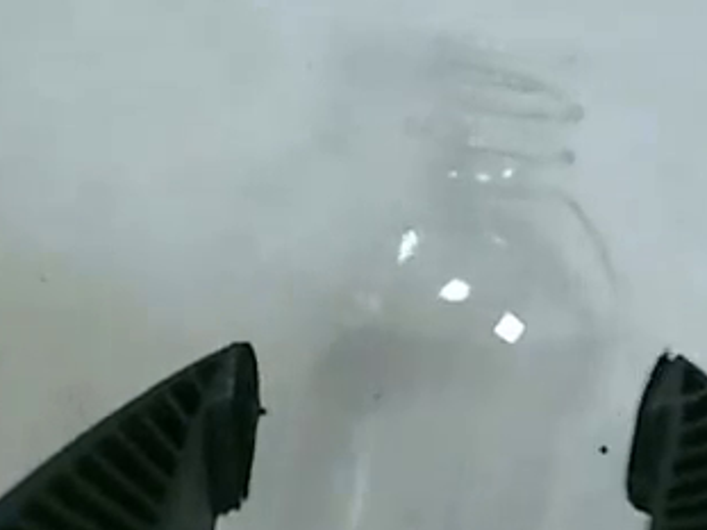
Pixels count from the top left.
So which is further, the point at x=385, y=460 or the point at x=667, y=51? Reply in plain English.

The point at x=385, y=460, I'd say.

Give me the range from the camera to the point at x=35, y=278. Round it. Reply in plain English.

The point at x=35, y=278 sits about 0.16 m away.

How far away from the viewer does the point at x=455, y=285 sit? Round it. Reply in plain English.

Roughly 0.16 m.

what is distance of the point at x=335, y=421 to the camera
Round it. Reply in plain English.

Approximately 0.17 m.

